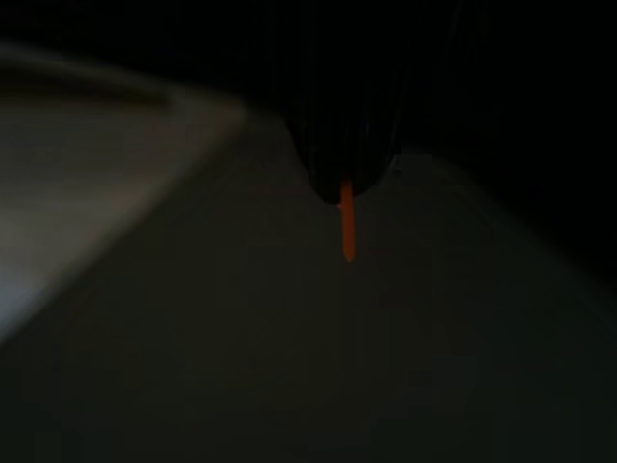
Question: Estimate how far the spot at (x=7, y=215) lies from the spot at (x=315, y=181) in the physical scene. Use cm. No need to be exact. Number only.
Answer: 98

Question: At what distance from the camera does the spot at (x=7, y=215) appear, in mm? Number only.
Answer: 814

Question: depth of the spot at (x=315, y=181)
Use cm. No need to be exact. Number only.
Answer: 9

